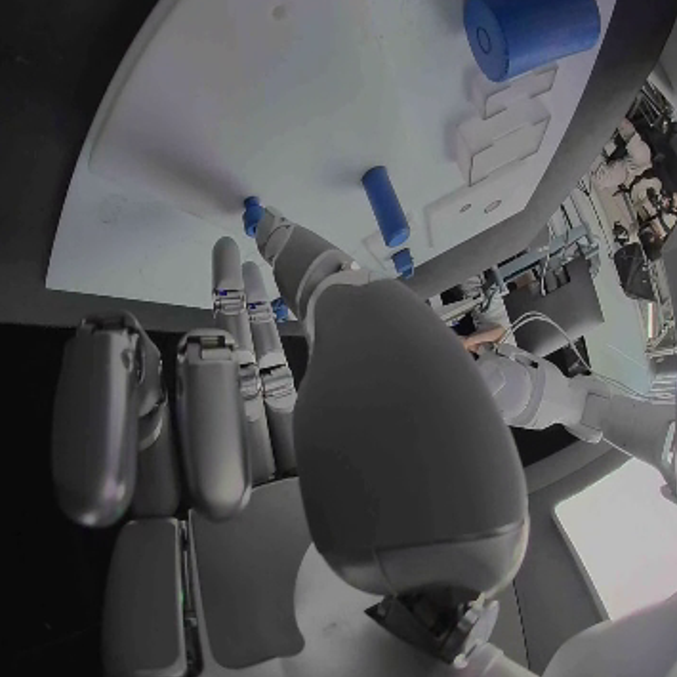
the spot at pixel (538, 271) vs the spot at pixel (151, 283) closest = spot at pixel (151, 283)
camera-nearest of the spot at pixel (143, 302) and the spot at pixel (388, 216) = spot at pixel (388, 216)
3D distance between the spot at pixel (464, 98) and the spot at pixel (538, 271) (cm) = 155
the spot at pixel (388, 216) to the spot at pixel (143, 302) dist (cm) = 21
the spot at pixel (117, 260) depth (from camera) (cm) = 13
